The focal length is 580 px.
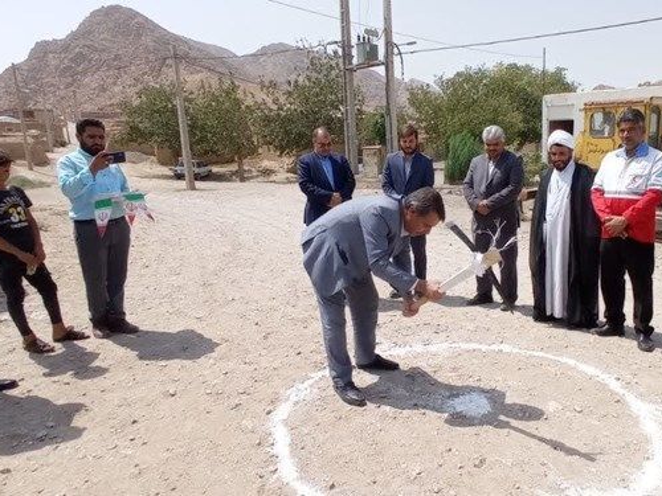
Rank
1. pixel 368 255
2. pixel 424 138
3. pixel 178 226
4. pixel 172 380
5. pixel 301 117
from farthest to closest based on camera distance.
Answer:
pixel 424 138 > pixel 301 117 > pixel 178 226 > pixel 172 380 > pixel 368 255

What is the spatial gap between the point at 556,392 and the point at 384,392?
47.0 inches

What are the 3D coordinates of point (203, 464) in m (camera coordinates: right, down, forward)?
(-0.71, 1.22, 3.30)

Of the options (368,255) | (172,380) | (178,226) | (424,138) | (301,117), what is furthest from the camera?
(424,138)

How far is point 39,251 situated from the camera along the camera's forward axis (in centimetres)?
495

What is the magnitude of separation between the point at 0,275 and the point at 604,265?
4932mm

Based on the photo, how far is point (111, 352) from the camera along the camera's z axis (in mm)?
5096

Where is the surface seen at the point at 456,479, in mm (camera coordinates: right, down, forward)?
(658, 1215, 2983)

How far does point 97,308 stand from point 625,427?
438 cm

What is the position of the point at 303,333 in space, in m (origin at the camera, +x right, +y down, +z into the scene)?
(-0.24, 0.80, 5.38)

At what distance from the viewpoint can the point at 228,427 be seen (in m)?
3.70

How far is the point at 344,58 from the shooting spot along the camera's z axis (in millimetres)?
19338

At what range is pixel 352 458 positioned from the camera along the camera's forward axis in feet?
10.7

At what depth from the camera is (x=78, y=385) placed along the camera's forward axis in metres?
4.47

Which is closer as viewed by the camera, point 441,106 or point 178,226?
point 178,226

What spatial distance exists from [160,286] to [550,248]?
4728 mm

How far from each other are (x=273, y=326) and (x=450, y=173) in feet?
51.1

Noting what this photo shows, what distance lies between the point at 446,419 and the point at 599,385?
122cm

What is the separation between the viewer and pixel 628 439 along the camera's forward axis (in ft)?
10.6

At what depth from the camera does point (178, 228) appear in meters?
12.3

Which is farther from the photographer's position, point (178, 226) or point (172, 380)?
point (178, 226)

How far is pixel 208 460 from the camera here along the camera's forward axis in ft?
10.9
